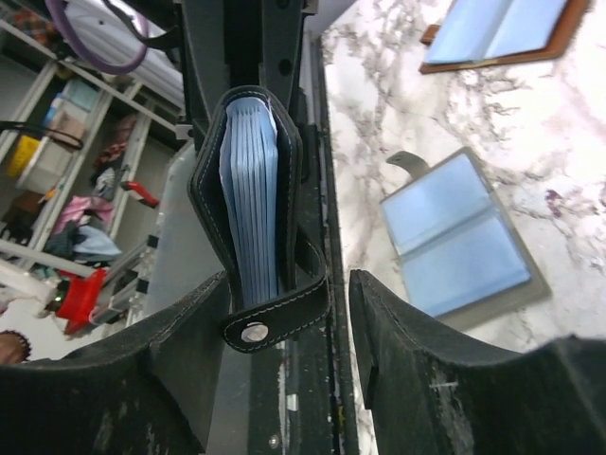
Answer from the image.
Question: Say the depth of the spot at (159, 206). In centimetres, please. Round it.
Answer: ~99 cm

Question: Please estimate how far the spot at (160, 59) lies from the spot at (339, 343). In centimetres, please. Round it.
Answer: ~70 cm

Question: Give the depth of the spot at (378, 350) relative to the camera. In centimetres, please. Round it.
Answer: ~10 cm

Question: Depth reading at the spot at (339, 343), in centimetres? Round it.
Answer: ~38 cm

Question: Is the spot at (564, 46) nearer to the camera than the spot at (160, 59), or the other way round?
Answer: the spot at (564, 46)

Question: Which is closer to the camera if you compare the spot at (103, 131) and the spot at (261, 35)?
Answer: the spot at (261, 35)

